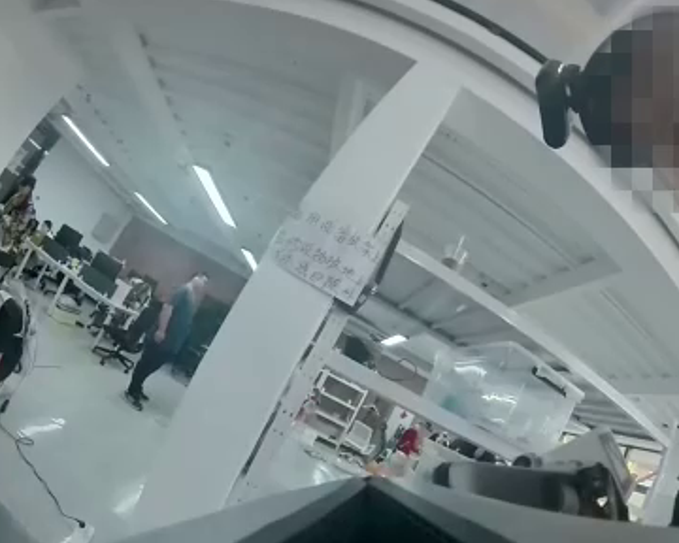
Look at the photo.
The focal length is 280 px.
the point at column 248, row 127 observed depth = 2541mm.
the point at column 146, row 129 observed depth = 3254mm.
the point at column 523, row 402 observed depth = 759mm.
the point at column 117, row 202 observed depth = 5130mm.
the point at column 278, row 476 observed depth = 740mm.
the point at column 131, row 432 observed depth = 2039mm.
